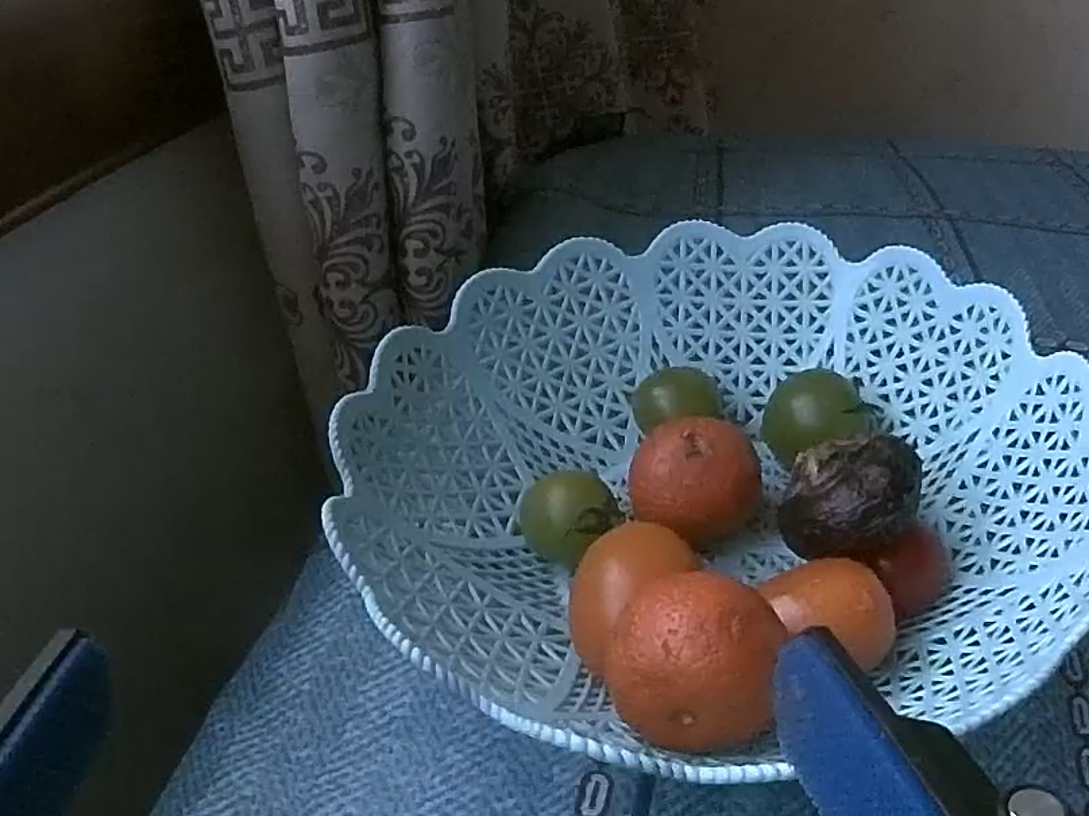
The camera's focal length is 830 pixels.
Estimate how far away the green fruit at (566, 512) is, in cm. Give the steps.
Physical size ≈ 2.7 cm
Edges: (532, 547), (599, 480)
Size in the image = sqrt((599 - 532)^2 + (547 - 480)^2) = 95 px
Depth = focal length * physical size / size in the image = 830 * 2.7 / 95 = 23.6 cm
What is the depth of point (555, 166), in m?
0.495
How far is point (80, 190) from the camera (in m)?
0.286
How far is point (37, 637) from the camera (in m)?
0.272
